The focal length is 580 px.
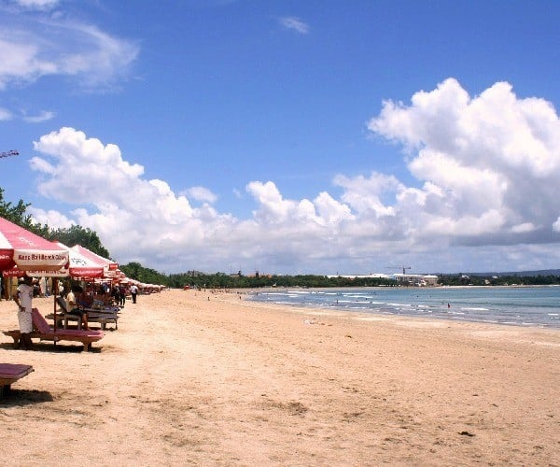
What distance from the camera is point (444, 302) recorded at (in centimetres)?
7688

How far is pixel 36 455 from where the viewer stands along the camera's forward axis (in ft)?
17.3

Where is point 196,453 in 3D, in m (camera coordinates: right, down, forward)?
(-0.82, 2.16, 5.71)

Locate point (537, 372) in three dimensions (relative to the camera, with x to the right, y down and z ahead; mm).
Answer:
(5905, 3183, 13367)

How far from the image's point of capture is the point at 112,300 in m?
30.4

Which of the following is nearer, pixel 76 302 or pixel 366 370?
pixel 366 370

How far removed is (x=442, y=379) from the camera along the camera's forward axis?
443 inches

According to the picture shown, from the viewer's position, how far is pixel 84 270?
13133mm

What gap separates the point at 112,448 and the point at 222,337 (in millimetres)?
11407

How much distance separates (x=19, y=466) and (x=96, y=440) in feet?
3.19

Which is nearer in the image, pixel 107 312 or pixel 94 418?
pixel 94 418

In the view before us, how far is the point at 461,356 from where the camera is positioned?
16.1 m

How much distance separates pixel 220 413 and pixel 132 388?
1.78 meters

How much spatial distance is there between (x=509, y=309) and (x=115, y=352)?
48849mm

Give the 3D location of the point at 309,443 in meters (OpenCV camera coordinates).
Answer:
(0.32, 2.27, 6.30)

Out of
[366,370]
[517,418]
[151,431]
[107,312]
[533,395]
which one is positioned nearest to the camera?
[151,431]

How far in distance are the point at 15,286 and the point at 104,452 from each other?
36615 mm

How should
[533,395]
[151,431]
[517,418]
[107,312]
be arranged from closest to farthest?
1. [151,431]
2. [517,418]
3. [533,395]
4. [107,312]

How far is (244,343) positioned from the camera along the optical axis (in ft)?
51.1

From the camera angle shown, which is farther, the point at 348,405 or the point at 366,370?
the point at 366,370

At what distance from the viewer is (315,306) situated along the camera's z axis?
61.7 metres

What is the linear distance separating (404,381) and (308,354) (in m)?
3.58

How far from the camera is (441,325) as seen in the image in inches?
1283
